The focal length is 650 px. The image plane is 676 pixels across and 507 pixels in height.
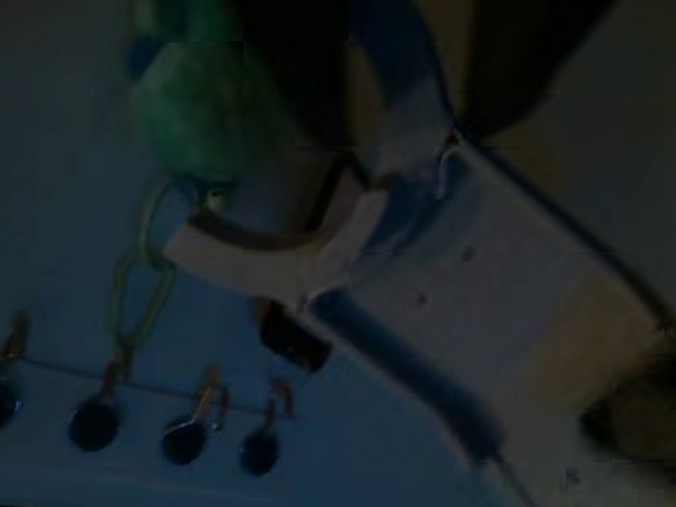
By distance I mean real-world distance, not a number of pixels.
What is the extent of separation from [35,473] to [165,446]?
0.05 metres

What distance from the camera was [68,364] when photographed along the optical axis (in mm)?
261

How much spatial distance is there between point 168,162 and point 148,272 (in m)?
0.05

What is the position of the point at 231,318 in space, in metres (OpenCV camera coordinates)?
(-0.048, 0.029, 0.301)

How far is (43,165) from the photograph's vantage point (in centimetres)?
24.6

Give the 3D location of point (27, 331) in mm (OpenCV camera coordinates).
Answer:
(-117, 29, 250)

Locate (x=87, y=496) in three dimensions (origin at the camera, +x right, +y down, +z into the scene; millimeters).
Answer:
(-102, 99, 272)

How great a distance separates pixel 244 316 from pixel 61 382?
82 mm

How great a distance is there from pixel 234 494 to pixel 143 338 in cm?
9.2

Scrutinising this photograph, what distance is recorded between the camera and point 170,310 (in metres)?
0.28

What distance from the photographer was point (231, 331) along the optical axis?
302 mm

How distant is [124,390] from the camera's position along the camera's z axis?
10.83 inches

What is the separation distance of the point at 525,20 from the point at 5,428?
245mm

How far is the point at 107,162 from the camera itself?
259 millimetres

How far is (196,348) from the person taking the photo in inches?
11.53

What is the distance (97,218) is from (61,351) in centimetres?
5.4

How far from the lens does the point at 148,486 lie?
287mm

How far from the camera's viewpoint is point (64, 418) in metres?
0.26
